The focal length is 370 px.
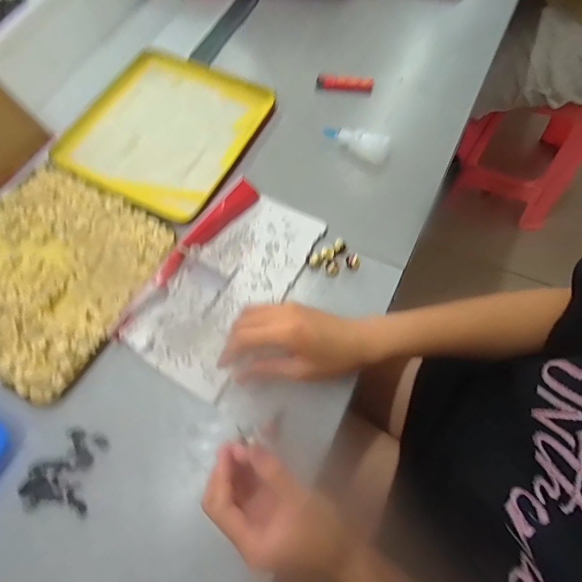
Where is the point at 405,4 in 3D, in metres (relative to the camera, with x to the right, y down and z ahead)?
(0.181, -0.453, 0.590)

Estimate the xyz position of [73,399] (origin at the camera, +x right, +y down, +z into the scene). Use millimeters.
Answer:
(-227, 113, 389)

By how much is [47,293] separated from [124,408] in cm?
16.2

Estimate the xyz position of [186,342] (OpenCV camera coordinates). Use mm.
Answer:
(-114, 56, 407)

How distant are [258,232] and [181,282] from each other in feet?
0.35

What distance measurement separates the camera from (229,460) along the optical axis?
281 mm

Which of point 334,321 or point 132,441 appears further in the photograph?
point 132,441

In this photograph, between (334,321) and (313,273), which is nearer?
(334,321)

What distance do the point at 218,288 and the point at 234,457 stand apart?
0.19 m

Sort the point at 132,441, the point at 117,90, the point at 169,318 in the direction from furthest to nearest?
the point at 117,90 > the point at 169,318 > the point at 132,441

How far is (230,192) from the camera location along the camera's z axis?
0.45 meters

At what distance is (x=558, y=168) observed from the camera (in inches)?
41.42

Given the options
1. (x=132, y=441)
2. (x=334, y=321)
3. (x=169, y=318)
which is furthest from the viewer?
(x=169, y=318)

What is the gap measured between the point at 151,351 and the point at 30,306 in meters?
0.15

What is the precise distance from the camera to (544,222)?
4.053ft

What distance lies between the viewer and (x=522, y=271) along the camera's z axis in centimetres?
135.7

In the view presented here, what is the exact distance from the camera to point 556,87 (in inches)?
32.20

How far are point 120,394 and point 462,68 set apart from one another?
64.8 centimetres

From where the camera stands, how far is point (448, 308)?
355mm

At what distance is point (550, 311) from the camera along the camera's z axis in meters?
0.34

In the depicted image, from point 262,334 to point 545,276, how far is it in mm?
1416

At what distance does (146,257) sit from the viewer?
17.24 inches

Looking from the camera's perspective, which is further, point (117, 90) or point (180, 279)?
point (117, 90)
